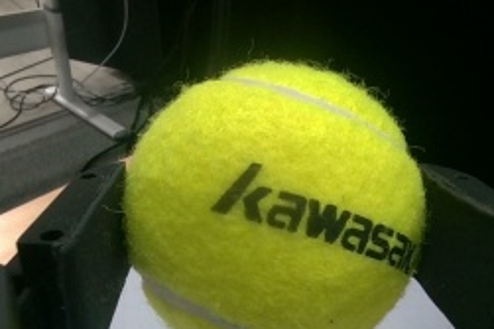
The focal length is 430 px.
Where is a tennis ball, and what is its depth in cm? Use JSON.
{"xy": [274, 192], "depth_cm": 6.3}
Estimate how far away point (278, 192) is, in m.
0.063
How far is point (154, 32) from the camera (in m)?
1.748
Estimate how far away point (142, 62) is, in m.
1.857
